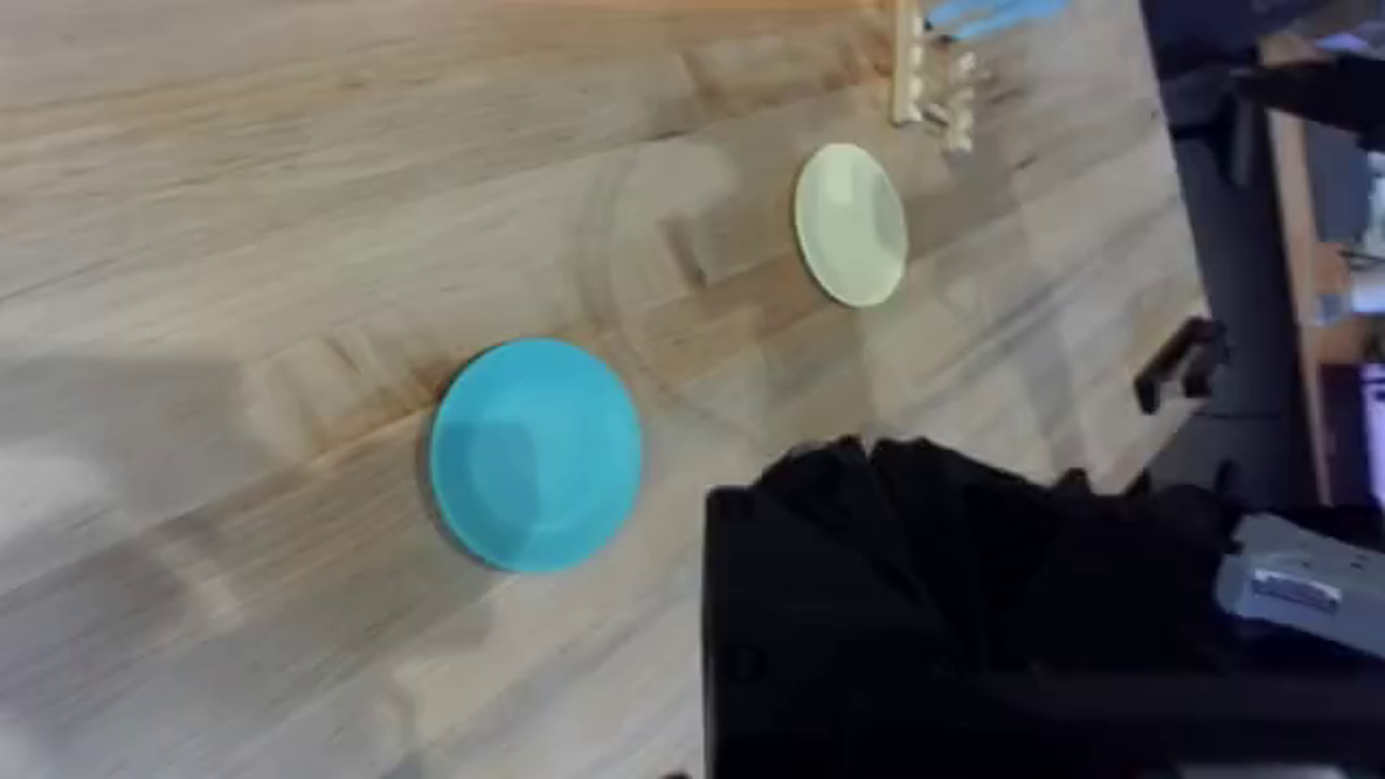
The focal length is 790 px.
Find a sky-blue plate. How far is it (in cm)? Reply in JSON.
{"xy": [535, 423], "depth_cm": 39.3}
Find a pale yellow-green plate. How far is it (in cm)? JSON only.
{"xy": [849, 208], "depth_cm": 55.1}
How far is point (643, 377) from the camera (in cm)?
44.0
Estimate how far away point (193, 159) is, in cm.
31.5
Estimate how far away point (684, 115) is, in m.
0.472
